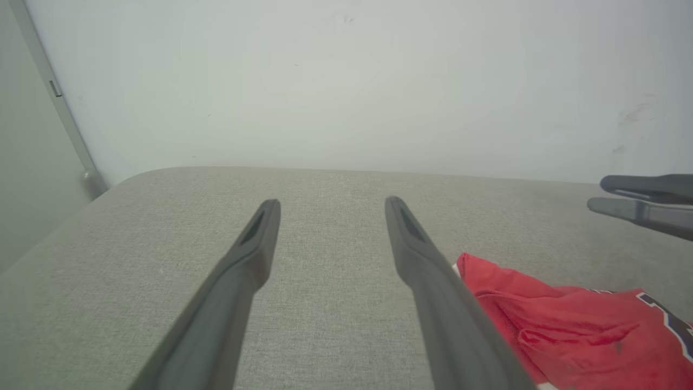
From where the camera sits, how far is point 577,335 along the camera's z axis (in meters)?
0.18

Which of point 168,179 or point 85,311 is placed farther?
point 168,179

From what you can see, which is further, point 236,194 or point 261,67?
point 261,67

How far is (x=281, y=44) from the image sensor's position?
55.1 centimetres

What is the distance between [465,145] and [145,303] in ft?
2.27

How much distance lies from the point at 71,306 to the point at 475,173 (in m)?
0.79

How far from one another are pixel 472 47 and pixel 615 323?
55.1cm

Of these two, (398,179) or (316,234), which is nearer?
(316,234)

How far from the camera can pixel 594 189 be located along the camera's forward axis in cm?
49.0

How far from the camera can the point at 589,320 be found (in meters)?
0.19

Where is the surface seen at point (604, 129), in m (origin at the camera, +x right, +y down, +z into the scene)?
(0.669, -0.144, 0.653)

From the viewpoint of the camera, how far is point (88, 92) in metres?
0.60

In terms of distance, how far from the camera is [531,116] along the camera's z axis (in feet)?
2.09

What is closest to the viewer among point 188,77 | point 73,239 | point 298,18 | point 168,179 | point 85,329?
point 85,329

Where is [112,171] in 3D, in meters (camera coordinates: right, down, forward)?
(-0.637, -0.037, 0.712)

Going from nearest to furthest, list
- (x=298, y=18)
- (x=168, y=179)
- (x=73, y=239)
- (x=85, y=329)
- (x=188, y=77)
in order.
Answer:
(x=85, y=329)
(x=73, y=239)
(x=168, y=179)
(x=298, y=18)
(x=188, y=77)

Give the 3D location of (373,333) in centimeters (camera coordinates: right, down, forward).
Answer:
(2.6, 12.9, 23.0)

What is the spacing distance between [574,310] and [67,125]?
38.54 inches

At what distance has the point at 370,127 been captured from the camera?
646 mm

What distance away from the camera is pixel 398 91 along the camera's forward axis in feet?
1.98

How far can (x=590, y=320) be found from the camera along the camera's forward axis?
0.620ft

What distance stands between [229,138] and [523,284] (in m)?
0.65

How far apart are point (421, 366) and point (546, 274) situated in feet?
0.61
